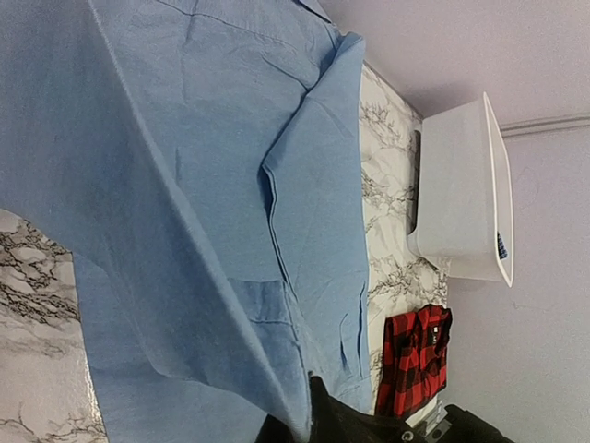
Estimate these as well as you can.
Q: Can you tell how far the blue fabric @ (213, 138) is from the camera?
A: From the lens, the blue fabric @ (213, 138) is about 0.265 m away.
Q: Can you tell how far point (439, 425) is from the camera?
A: From the lens, point (439, 425) is about 0.137 m away.
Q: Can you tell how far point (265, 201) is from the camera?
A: From the lens, point (265, 201) is about 0.307 m away.
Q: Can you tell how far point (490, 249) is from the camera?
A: From the lens, point (490, 249) is about 0.410 m away.
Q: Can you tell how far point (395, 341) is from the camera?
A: From the lens, point (395, 341) is about 0.457 m away.
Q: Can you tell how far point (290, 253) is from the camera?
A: From the lens, point (290, 253) is about 0.325 m away.
